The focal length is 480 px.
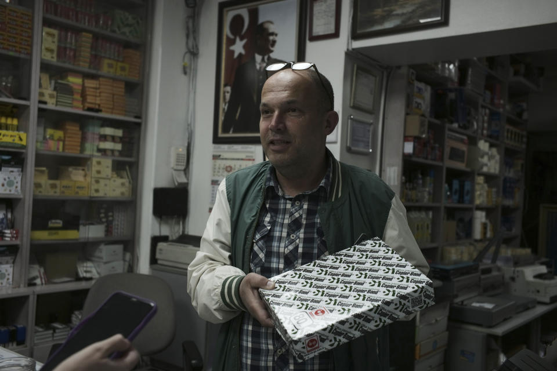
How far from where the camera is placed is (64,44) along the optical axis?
366 centimetres

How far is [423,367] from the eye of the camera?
10.8ft

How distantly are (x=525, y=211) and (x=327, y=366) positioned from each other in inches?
259

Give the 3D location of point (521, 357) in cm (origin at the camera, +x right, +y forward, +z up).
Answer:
(66, 130, -47)

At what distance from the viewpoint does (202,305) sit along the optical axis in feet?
4.67

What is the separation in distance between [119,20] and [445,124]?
2883mm

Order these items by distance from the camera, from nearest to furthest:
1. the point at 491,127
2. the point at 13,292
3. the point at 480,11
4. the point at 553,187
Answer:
the point at 480,11 < the point at 13,292 < the point at 491,127 < the point at 553,187

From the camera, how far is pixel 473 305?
358 cm

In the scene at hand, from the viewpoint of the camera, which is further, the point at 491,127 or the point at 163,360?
the point at 491,127

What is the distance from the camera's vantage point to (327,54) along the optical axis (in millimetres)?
3250

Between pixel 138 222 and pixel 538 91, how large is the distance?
530cm

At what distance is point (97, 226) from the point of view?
3.89 m

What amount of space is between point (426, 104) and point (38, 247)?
3206 millimetres

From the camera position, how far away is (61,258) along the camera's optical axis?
3709mm

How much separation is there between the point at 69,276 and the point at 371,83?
2.72 m

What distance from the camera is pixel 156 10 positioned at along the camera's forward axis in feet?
12.9

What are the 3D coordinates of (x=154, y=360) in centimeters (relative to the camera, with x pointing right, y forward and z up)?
(-96, 374, -137)

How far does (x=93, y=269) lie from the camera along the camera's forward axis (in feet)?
12.6

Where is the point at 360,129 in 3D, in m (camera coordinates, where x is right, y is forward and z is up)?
(0.57, 3.32, 0.39)

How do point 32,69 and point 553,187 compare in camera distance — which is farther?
point 553,187

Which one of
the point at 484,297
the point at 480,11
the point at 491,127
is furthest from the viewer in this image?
the point at 491,127

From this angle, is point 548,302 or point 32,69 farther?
point 548,302

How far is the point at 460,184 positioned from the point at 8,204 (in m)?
3.90
